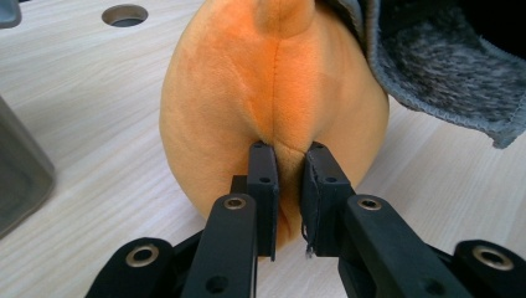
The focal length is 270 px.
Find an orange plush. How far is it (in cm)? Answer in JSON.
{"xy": [271, 82], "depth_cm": 8.4}
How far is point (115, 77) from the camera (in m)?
0.247
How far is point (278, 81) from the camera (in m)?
0.083
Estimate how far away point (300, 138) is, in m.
0.087
